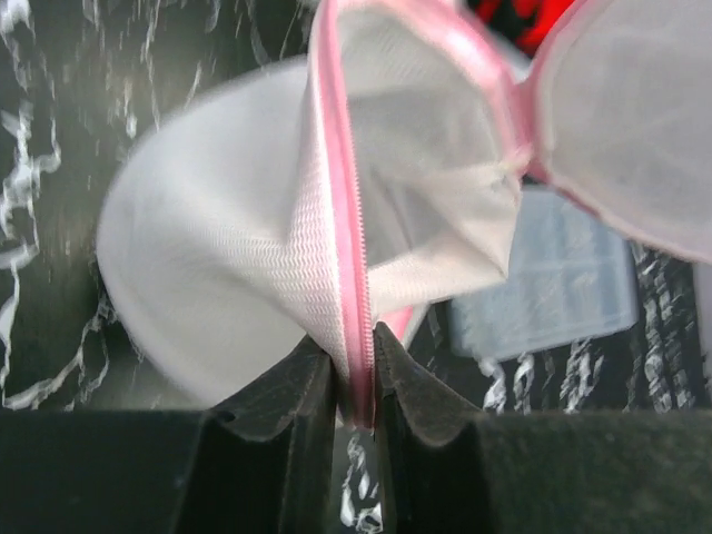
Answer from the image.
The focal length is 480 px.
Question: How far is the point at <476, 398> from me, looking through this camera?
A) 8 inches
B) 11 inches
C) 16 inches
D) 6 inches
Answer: C

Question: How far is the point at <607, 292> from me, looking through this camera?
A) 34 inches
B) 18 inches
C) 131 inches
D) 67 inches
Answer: B

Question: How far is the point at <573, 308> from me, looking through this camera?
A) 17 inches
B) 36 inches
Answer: A

